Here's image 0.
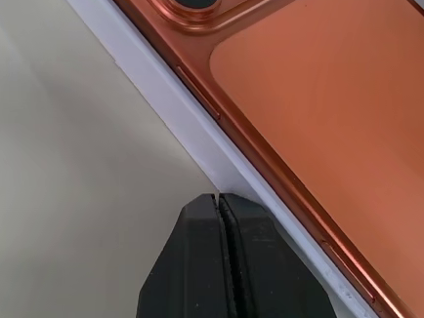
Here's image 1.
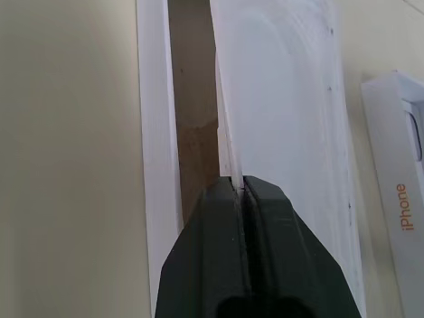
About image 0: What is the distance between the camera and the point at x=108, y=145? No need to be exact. Around 10 cm.
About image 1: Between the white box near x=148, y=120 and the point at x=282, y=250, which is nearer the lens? The point at x=282, y=250.
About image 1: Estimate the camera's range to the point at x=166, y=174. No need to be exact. Around 12 cm.
